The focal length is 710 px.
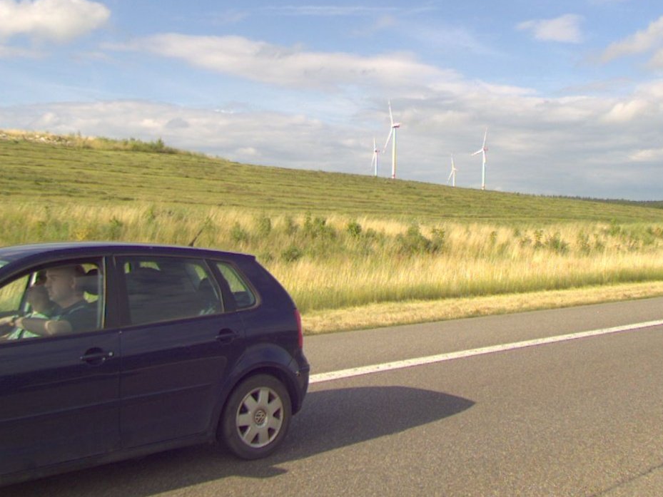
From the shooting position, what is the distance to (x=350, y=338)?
34.9ft

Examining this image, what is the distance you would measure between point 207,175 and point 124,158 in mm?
9537

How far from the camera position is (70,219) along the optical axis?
94.8 feet

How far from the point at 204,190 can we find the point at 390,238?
1877 centimetres

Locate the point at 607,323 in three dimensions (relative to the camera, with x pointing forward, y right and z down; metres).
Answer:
(12.57, 4.86, 1.26)

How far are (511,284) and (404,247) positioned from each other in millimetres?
13835

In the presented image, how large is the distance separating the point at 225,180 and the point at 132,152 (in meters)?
21.7

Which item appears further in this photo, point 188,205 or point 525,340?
point 188,205

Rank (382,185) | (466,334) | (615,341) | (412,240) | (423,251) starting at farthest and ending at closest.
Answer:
(382,185)
(412,240)
(423,251)
(466,334)
(615,341)

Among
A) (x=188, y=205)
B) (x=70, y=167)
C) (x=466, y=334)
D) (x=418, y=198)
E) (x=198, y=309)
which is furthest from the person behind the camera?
(x=418, y=198)

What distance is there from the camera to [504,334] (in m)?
11.0

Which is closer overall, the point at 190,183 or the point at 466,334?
the point at 466,334

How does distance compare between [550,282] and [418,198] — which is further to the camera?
[418,198]

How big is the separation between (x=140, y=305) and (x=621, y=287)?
1984 centimetres

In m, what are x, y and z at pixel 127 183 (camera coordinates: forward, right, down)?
(47.74, -13.81, -4.26)

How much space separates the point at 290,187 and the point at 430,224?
18.5 meters

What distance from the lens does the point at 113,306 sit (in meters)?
4.24

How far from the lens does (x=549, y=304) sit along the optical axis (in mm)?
15889

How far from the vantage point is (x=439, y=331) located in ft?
37.6

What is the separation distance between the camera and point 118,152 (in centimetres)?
7419

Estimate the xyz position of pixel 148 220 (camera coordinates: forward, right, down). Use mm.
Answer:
(30978, -8008, -1170)

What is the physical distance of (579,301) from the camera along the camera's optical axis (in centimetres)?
1663

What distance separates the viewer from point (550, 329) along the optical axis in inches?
458
